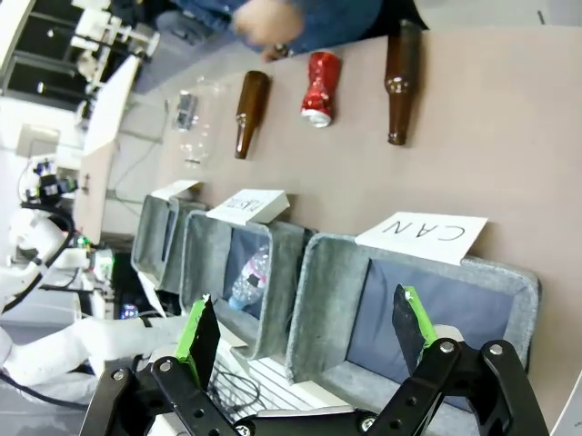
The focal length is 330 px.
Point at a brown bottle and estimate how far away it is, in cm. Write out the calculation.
Location: (255, 86)
Edge pixels: (237, 112), (262, 118)
Size in the image = sqrt((262 - 237)^2 + (118 - 112)^2) = 26 px
Actual size: about 5.5 cm
Depth = focal length * actual size / size in the image = 330 * 5.5 / 26 = 69.8 cm
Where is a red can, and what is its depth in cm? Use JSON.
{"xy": [324, 63], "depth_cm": 52.2}
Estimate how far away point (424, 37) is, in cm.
43.4
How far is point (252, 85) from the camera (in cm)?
66.2
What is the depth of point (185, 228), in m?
0.677
